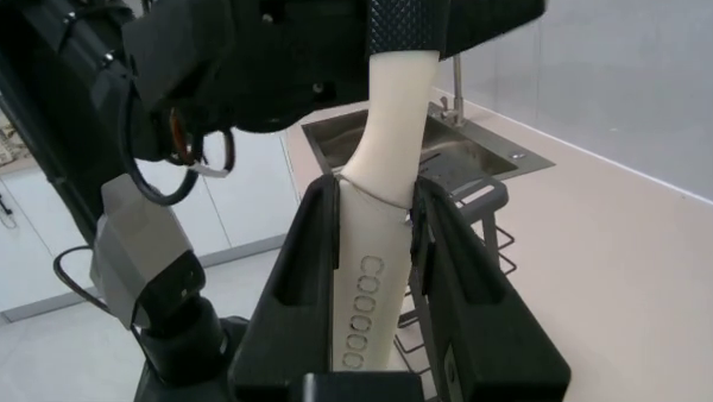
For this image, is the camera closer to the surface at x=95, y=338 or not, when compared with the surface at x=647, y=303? no
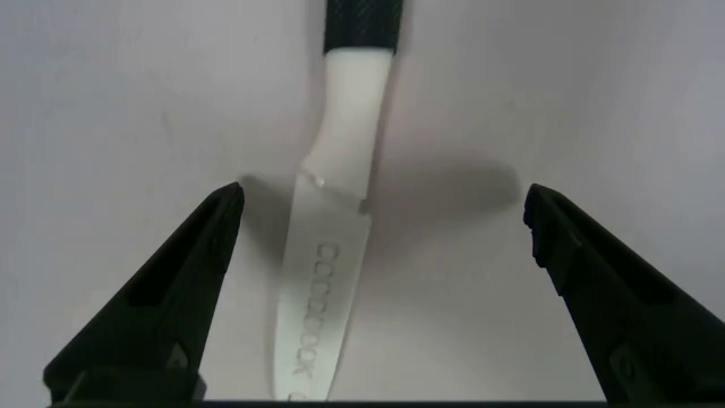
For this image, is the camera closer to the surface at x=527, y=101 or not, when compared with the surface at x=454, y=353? yes
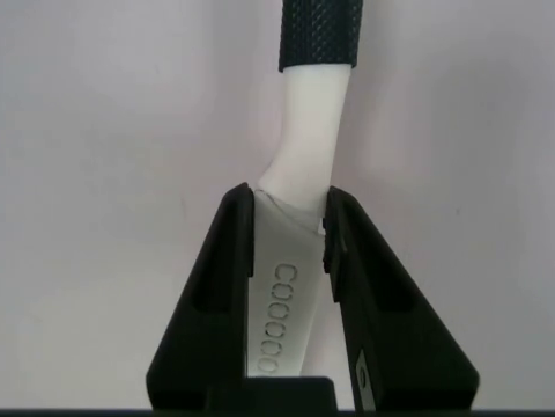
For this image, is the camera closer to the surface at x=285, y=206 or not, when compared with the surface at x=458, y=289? yes
